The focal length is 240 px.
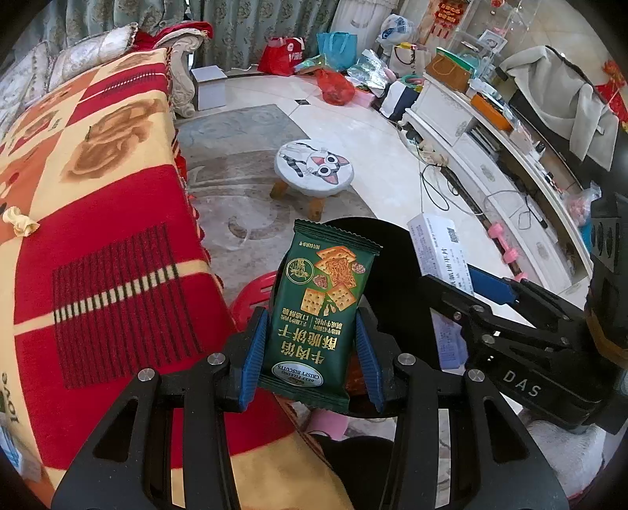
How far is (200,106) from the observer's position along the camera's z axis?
1.05 metres

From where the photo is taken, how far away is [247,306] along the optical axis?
430mm

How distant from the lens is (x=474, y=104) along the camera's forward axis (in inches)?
34.62

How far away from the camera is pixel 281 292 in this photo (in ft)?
0.39

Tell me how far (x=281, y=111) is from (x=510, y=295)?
4.603ft

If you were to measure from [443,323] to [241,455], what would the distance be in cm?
15.9

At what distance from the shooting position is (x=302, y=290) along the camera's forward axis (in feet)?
0.39

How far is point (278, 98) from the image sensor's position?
1287 mm

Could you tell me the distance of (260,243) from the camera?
0.75m

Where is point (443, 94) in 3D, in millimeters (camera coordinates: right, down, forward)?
(788, -966, 1037)

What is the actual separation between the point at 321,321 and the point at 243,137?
1.11 m

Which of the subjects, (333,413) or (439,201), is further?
(439,201)

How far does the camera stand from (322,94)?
1445 mm

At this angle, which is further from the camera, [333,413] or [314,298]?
[333,413]

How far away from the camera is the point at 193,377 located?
6.6 centimetres

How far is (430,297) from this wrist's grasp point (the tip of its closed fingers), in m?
0.07

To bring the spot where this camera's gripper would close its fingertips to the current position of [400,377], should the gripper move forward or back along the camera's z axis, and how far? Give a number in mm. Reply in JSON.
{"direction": "back", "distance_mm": 58}

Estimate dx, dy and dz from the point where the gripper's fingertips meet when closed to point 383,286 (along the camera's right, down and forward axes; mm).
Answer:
(102, 6, 194)

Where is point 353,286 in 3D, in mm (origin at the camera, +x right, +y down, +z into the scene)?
(21, 15, 120)

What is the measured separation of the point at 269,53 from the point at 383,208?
155.8 centimetres

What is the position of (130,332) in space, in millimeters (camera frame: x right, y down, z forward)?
(-132, 55, 134)

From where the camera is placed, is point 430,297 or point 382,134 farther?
point 382,134

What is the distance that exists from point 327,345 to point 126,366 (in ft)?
0.47

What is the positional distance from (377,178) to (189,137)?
0.91 metres

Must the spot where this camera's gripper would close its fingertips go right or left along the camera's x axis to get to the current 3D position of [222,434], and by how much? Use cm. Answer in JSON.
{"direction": "left", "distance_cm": 2.5}

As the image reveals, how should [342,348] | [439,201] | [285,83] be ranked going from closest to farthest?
[342,348], [439,201], [285,83]

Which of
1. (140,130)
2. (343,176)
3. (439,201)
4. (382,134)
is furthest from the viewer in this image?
(382,134)
